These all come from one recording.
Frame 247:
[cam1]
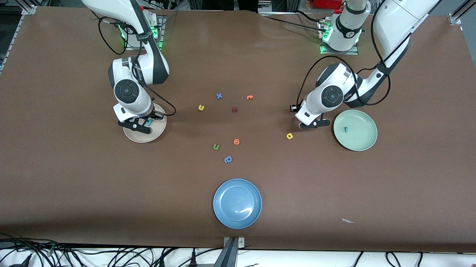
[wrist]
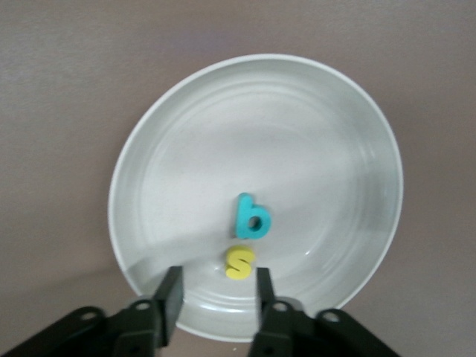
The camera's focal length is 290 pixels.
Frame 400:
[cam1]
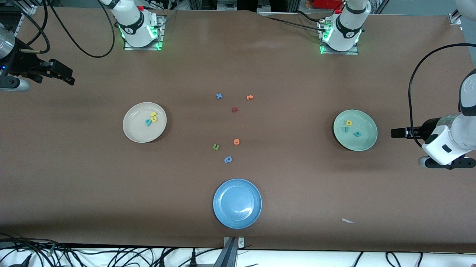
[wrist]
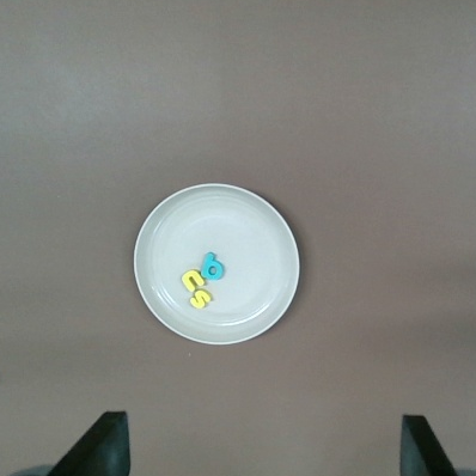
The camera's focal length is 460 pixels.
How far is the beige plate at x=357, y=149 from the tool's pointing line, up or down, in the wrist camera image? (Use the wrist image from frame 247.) Up: 0.076 m.
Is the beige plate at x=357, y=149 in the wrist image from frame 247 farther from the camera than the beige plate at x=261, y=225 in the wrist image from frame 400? No.
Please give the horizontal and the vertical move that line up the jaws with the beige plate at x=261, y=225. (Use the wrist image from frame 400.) Left: 0.032 m, up: 0.051 m.
